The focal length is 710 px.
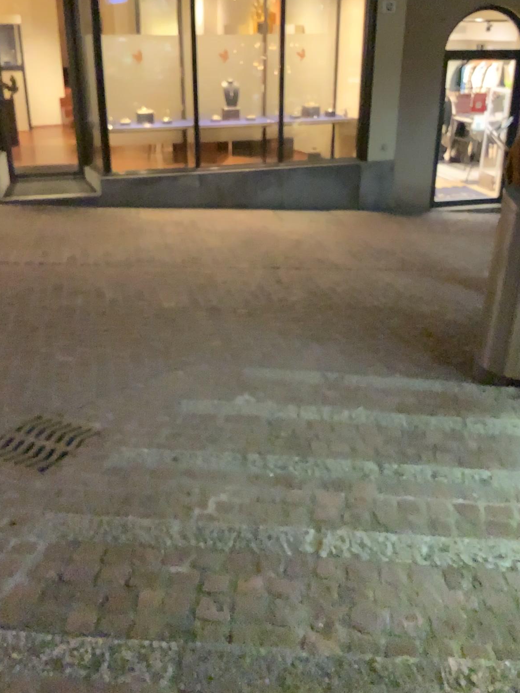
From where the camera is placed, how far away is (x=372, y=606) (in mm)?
2111

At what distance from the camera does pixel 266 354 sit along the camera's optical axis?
458 centimetres

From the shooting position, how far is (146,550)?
241 cm

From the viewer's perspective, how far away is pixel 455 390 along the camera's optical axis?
13.5ft

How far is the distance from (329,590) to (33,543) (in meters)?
1.01

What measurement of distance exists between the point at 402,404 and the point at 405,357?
889 mm

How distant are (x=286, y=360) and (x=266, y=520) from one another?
1964 millimetres

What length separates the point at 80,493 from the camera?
9.17 feet

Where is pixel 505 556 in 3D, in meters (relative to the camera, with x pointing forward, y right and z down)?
(2.35, 0.79, 0.68)

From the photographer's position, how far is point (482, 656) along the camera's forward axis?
190cm

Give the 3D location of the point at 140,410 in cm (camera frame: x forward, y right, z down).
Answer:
(362, -61, 32)

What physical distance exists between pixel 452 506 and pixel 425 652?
86cm

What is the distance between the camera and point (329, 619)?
2057mm

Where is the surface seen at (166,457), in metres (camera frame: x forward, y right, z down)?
(3.14, -0.41, 0.48)

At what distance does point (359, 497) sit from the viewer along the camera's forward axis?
2780mm

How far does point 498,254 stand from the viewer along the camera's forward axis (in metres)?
4.20

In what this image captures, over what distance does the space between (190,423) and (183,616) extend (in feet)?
4.84
